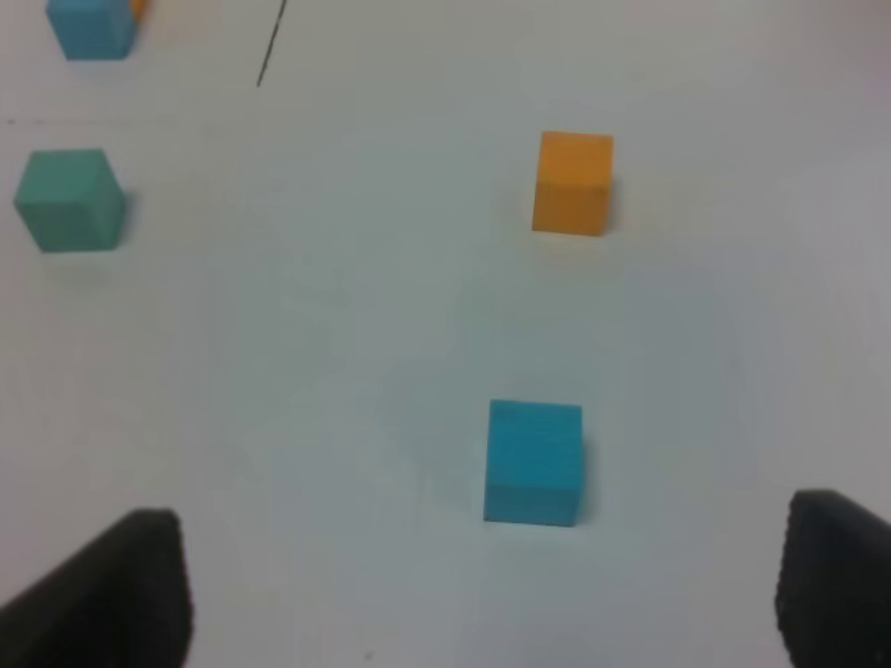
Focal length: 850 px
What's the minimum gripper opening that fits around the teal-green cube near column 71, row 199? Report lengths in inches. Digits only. 2.4
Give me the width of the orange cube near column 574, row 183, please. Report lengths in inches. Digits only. 1.6
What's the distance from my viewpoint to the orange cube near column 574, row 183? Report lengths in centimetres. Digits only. 46.2
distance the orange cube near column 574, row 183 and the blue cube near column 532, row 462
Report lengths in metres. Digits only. 0.173
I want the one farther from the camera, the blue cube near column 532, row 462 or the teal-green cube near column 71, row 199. teal-green cube
